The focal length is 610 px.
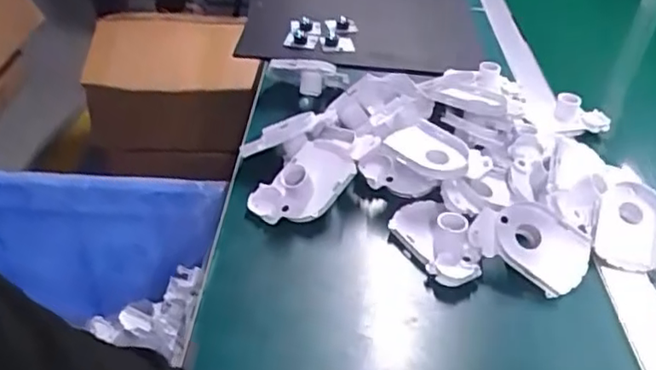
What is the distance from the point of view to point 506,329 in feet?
1.60

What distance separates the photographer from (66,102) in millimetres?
1731

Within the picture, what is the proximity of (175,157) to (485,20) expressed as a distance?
2.639 ft

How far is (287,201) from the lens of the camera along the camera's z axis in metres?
0.57

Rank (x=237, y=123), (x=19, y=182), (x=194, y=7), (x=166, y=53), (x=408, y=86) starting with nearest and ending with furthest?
(x=408, y=86)
(x=19, y=182)
(x=237, y=123)
(x=166, y=53)
(x=194, y=7)

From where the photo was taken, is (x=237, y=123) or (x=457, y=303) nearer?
(x=457, y=303)

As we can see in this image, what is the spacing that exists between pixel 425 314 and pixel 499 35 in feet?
2.21

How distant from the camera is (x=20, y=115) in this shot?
1.73m

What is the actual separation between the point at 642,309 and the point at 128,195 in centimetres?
63.9

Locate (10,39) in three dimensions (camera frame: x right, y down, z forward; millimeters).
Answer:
(-879, -402, 1691)

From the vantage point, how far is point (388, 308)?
500 millimetres

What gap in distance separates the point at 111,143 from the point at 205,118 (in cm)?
29.1

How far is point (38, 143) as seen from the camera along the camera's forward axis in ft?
5.70

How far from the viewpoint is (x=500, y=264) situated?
1.742 ft

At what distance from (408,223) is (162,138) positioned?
101.5 cm

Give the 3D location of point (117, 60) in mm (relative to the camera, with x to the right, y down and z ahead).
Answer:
(-564, -335, 1639)

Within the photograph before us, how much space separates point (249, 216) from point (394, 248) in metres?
0.14

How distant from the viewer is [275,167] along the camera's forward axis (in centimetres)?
62.3

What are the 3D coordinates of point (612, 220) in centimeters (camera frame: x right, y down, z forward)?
(26.8, 3.3, 57.7)

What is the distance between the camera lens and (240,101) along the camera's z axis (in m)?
1.36

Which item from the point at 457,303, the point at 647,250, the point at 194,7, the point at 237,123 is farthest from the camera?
the point at 194,7

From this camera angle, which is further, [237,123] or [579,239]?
[237,123]

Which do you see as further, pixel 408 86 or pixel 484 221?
pixel 408 86
